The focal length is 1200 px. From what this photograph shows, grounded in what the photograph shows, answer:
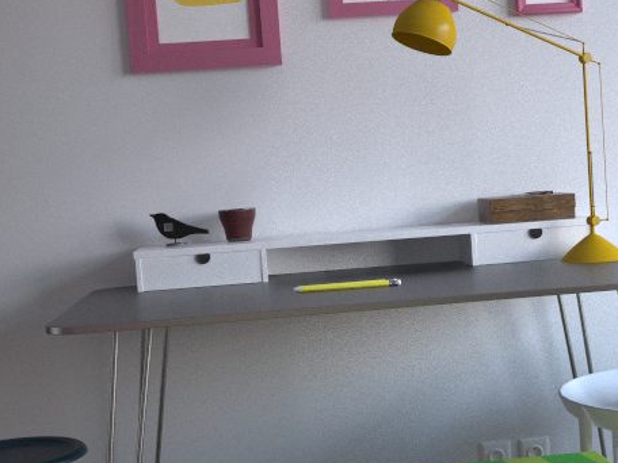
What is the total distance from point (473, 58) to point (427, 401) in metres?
0.90

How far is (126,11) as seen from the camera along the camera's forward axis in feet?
9.97

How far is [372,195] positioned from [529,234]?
429 mm

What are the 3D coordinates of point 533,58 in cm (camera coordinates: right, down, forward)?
(58, -45, 309)

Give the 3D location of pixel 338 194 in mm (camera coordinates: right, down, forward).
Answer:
(76, -95, 3086)

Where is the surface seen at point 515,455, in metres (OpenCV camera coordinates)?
(0.55, 0.60, 3.14)

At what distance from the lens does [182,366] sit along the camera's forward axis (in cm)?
309

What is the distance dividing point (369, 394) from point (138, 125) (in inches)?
35.6

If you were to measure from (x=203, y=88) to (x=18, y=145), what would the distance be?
480 millimetres

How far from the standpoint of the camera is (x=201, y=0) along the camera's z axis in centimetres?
304

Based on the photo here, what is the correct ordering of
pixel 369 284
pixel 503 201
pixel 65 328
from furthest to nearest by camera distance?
pixel 503 201
pixel 369 284
pixel 65 328

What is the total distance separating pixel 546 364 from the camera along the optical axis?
3.13 meters

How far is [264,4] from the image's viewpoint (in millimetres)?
3032

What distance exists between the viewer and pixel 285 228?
3083 mm

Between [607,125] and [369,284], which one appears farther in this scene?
[607,125]

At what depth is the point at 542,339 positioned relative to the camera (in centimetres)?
313

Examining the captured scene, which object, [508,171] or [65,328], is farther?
[508,171]

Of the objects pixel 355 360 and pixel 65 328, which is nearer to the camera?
pixel 65 328

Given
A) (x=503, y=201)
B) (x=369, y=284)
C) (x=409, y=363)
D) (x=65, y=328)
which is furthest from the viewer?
(x=409, y=363)

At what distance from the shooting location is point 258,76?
306cm

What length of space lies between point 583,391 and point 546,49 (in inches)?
35.1

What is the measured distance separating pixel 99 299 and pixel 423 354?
0.87 meters

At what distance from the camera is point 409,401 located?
10.2ft
